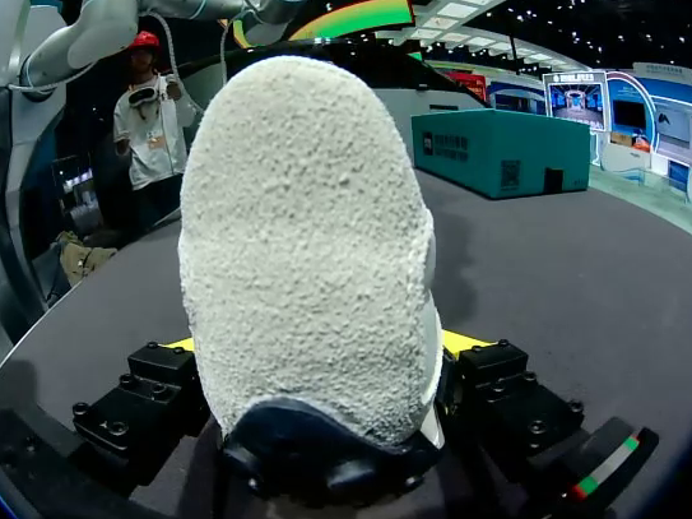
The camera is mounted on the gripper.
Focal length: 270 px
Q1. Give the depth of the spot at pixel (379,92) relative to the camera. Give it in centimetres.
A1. 222.2 cm

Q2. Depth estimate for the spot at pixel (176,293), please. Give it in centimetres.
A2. 21.5 cm

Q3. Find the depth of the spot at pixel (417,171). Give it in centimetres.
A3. 63.0 cm

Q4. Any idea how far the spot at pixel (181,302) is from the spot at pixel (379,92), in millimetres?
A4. 2638 mm

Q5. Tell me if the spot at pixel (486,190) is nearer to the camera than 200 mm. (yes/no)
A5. no

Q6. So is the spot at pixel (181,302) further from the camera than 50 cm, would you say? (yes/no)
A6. no

